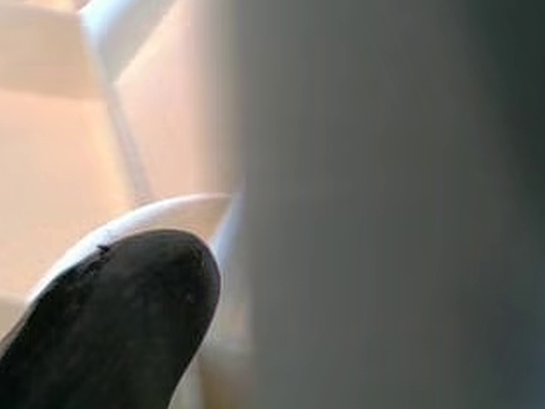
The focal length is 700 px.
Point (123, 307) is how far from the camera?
0.076 m
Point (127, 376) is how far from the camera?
0.079 m
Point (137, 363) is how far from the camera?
0.081 m
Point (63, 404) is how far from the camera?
0.067 m
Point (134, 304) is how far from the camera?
0.077 m
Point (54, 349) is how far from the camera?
0.071 m
